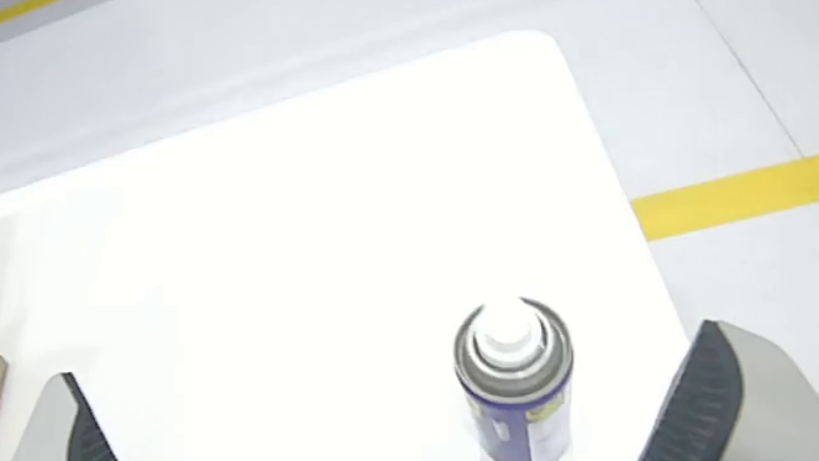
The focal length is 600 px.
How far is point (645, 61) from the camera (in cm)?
123.3
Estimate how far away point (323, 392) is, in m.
0.341
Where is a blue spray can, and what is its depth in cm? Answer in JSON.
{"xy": [515, 396], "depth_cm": 22.3}
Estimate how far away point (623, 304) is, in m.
0.319
